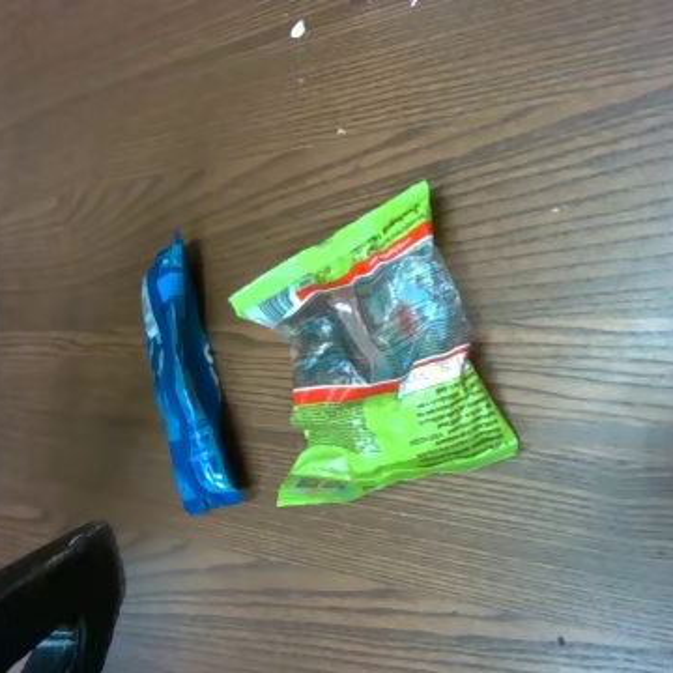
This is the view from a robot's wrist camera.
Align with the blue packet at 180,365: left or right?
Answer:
left
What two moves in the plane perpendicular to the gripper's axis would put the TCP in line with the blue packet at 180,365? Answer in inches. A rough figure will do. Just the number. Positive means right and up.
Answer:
(-6, -5)
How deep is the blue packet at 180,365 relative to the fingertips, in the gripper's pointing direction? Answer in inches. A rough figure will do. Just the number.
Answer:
12
